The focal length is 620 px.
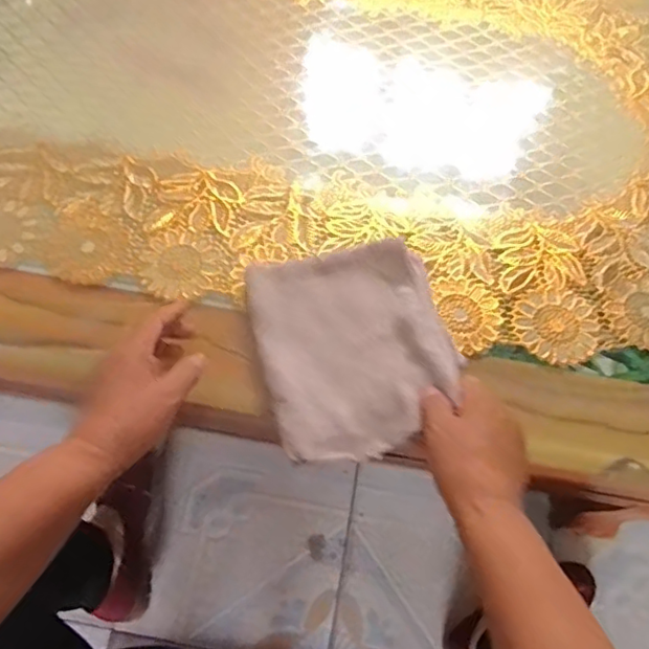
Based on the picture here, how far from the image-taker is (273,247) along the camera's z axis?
0.596 m

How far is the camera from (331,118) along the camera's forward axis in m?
0.665

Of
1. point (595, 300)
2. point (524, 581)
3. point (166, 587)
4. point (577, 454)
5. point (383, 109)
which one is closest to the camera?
point (524, 581)

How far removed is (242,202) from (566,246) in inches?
12.75

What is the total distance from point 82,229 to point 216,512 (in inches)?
19.95

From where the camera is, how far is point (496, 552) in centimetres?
38.8

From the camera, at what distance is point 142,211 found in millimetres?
610

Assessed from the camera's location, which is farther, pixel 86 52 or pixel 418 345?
pixel 86 52

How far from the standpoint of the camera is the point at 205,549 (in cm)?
91.1

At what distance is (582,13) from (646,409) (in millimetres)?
509

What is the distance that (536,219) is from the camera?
24.39 inches

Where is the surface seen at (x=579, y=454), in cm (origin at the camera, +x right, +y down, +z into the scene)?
(21.4, 10.9, 51.8)

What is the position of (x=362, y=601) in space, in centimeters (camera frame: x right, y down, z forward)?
(5.5, 39.8, 88.7)

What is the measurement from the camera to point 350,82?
69.0cm

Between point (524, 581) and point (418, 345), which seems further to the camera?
point (418, 345)

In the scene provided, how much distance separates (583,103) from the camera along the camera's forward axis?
0.695 meters

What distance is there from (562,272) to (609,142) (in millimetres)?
185

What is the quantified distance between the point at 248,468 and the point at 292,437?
502mm

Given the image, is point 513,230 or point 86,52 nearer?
point 513,230

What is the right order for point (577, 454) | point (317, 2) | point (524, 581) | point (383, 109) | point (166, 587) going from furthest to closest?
point (166, 587) → point (317, 2) → point (383, 109) → point (577, 454) → point (524, 581)

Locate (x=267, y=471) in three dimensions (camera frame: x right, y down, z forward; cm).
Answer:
(-8.9, 22.9, 96.1)

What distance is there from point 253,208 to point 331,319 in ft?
0.489

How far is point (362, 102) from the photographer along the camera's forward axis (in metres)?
0.679
